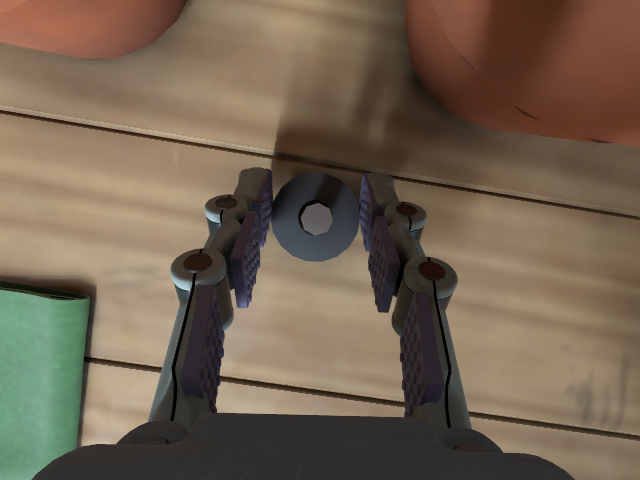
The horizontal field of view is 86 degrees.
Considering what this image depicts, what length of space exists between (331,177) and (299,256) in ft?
0.124

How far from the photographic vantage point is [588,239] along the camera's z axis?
0.587ft

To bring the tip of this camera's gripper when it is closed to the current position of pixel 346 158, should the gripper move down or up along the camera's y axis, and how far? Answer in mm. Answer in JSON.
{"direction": "up", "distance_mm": 31}

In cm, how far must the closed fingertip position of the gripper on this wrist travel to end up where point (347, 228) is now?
2.0

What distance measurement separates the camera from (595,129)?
0.287 ft

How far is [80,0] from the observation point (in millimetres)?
103

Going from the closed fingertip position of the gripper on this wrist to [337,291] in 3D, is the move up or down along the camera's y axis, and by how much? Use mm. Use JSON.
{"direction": "down", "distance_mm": 37}

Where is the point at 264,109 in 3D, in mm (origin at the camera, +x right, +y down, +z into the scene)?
(-27, -64, 169)

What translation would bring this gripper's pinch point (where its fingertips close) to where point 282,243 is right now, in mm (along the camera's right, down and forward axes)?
(-15, 12, 14)

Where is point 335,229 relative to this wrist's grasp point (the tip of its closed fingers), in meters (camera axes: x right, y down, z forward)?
(0.009, 0.006, 0.013)

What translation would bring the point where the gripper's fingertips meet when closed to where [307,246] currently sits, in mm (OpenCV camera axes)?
(-4, 13, 14)

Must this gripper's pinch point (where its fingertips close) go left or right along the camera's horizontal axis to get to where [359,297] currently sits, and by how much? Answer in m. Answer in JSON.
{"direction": "right", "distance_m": 0.022}

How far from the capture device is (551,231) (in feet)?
0.584

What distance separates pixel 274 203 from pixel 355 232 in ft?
0.125

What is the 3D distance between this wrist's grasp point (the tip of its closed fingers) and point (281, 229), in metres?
0.021

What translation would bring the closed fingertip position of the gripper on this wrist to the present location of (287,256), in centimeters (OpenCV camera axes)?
(-1.5, 1.9, 3.7)

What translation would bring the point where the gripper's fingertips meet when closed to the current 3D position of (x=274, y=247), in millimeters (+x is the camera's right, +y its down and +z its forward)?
(-22, 14, 36)

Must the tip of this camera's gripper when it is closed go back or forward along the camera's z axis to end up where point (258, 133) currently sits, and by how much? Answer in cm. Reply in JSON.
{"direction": "forward", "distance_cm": 3.0}

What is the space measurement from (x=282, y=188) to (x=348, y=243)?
38 millimetres

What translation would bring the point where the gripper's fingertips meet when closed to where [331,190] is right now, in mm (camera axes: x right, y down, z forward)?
(7, -12, 11)
